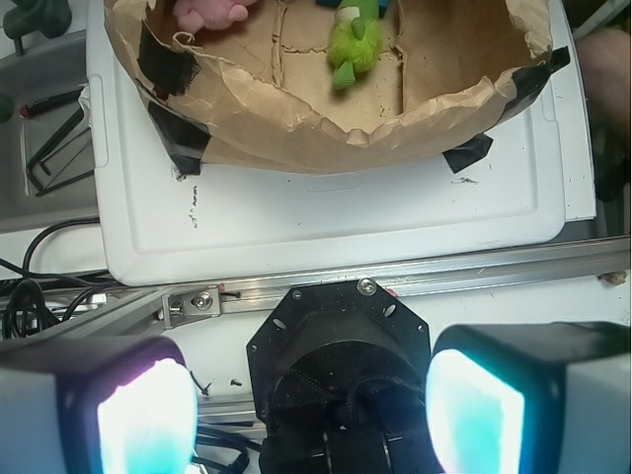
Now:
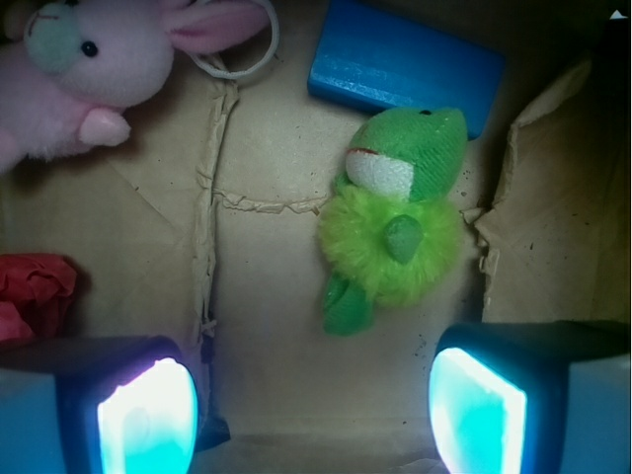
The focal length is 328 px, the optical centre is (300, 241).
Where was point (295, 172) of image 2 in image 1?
[314, 34]
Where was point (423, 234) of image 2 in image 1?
[366, 28]
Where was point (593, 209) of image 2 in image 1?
[451, 38]
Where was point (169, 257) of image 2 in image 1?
[261, 74]
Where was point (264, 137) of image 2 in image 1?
[299, 22]
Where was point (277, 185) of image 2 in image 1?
[306, 40]
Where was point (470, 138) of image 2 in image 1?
[382, 8]
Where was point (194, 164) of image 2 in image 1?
[269, 34]
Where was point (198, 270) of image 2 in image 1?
[275, 77]
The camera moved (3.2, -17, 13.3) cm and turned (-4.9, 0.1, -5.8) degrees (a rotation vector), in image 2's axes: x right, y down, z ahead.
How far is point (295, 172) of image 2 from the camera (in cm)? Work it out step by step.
Match in image 1: (314, 34)
Lens distortion: too large to triangulate
Depth ≈ 12.1 cm
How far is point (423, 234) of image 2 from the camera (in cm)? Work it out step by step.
Match in image 1: (366, 28)
Lens distortion: too large to triangulate
Depth ≈ 8.8 cm
